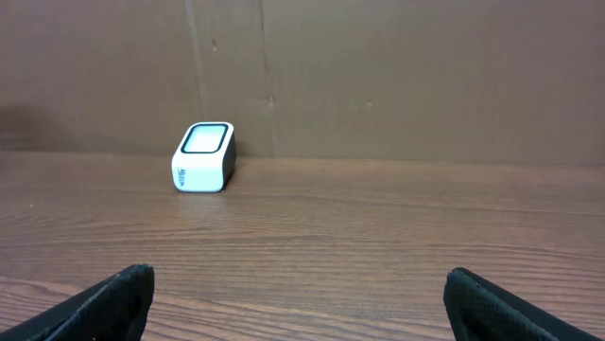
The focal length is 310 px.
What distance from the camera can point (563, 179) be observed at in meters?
0.52

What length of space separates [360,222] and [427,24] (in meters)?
0.35

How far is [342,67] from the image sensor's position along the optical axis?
1.838ft

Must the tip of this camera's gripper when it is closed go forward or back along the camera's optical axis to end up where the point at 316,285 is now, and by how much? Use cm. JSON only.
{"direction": "forward", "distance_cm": 23.7}

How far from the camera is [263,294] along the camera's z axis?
0.32 metres

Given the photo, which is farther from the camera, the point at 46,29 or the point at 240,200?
the point at 46,29

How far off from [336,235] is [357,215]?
0.190 ft

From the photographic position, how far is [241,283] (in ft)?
1.11

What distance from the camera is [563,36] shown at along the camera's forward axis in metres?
0.48

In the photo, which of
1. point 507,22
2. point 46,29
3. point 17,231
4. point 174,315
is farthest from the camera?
point 46,29

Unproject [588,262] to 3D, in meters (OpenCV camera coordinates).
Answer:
(0.329, 0.107, 0.347)

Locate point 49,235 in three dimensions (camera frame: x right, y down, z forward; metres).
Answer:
(-0.357, 0.094, 0.433)

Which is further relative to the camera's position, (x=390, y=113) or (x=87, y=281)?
(x=390, y=113)

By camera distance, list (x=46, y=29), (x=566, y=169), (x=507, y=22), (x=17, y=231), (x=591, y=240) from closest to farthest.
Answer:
(x=591, y=240) < (x=17, y=231) < (x=507, y=22) < (x=566, y=169) < (x=46, y=29)

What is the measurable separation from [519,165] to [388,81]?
0.973 ft

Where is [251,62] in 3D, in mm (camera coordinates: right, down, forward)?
(-91, -203, 586)

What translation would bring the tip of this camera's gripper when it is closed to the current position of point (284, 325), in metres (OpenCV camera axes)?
(-0.015, 0.112, 0.193)

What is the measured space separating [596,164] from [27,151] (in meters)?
1.24

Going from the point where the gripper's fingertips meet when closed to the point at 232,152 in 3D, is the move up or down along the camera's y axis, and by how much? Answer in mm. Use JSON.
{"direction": "up", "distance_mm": 67}

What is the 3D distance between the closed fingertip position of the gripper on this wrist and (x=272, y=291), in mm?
251

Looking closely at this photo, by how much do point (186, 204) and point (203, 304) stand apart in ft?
0.72

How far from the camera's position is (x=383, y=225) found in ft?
1.39

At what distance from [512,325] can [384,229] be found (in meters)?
0.36

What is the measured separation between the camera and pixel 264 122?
63.2 centimetres

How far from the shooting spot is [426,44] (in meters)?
0.52

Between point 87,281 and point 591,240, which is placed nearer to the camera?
point 87,281

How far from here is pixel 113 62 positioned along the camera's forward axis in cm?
63.6
